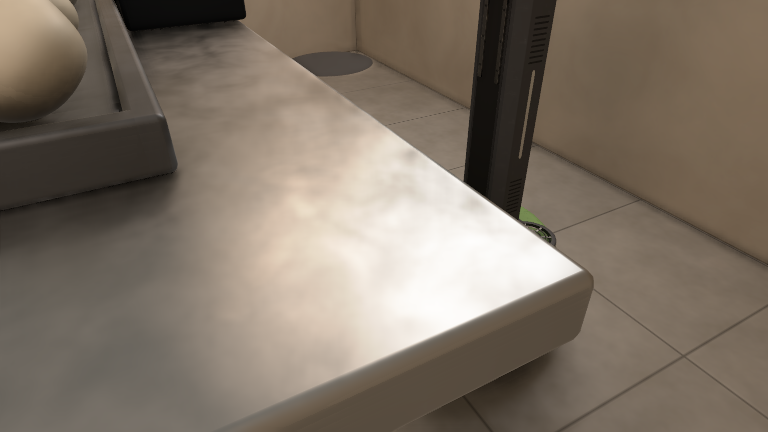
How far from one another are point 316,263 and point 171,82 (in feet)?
1.199

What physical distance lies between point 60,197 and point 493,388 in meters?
1.030

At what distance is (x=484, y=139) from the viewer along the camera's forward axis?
3.718ft

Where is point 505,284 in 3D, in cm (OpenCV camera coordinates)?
(6.2, 3.5, 24.7)

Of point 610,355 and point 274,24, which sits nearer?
point 610,355

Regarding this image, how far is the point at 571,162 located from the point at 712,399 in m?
1.183

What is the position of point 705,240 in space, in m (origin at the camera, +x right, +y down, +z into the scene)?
(1.070, 0.082, 1.617)

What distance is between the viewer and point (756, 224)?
149.7 centimetres

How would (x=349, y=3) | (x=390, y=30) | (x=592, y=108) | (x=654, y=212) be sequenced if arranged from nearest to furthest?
(x=654, y=212)
(x=592, y=108)
(x=390, y=30)
(x=349, y=3)

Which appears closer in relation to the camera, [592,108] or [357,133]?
[357,133]

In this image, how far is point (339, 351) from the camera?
0.694 feet

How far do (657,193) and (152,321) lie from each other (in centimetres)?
189.8

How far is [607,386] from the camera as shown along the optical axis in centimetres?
114.0

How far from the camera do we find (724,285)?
143.0 cm

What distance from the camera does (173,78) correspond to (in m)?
0.535

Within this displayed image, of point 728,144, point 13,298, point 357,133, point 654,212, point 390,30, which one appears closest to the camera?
point 13,298

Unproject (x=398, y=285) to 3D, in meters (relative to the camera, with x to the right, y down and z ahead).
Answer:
(0.007, 0.035, 0.247)

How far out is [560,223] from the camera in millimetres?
1707

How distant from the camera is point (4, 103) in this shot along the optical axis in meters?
0.307

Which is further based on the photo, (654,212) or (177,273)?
(654,212)

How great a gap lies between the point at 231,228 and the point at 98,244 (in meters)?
0.074

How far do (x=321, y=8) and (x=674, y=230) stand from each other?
8.748 ft

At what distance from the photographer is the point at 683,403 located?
1101 millimetres
